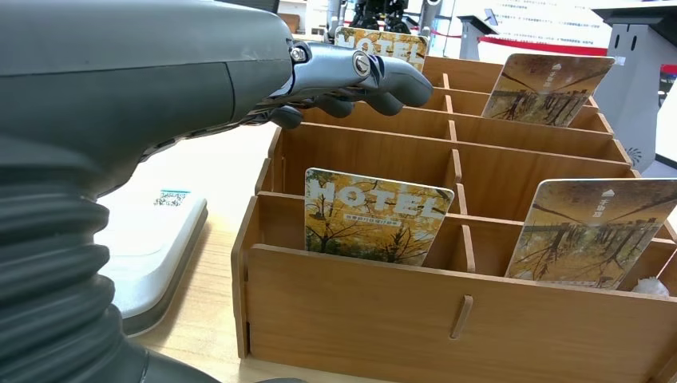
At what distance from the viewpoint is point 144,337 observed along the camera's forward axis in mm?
190

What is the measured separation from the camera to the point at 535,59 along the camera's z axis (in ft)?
0.613
